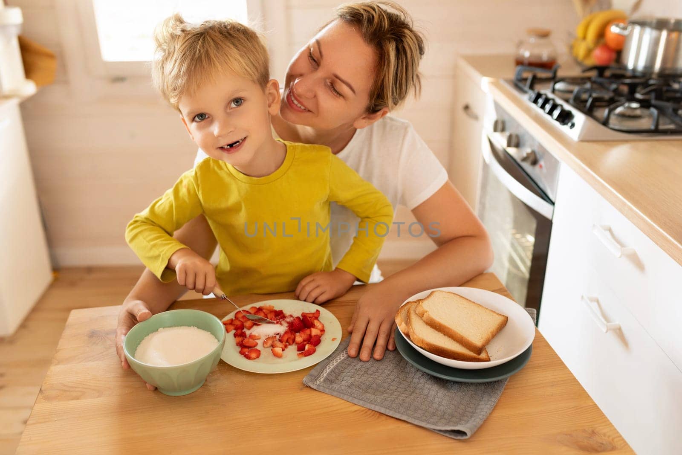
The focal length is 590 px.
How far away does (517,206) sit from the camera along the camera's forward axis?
1938 millimetres

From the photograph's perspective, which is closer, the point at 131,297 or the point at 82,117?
the point at 131,297

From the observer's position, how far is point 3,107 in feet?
7.77

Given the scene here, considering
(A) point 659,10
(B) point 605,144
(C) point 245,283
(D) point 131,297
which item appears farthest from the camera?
(A) point 659,10

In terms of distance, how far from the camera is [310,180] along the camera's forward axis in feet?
4.00

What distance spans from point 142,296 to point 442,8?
200 cm

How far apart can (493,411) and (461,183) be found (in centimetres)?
194

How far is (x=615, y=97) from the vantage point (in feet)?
6.04

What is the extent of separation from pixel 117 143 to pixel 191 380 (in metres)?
2.19

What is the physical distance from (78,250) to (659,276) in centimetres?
269

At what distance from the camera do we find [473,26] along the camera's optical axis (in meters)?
2.62

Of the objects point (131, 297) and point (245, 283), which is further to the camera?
point (245, 283)

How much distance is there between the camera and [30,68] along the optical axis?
2496 millimetres

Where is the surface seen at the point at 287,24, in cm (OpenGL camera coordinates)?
(-23, 88, -259)

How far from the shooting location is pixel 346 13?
133 centimetres

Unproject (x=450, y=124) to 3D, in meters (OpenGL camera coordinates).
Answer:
(0.52, 0.49, -2.80)

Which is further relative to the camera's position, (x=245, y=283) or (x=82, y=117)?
(x=82, y=117)

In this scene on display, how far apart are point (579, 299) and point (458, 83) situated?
1.40m

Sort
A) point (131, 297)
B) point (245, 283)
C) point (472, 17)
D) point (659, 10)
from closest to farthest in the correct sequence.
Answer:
1. point (131, 297)
2. point (245, 283)
3. point (659, 10)
4. point (472, 17)

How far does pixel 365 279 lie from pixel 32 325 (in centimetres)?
191

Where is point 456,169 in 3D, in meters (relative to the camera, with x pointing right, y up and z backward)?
(0.54, 0.27, -2.77)

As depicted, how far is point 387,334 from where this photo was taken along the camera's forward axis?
3.30ft

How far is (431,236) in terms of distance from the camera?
1420 mm
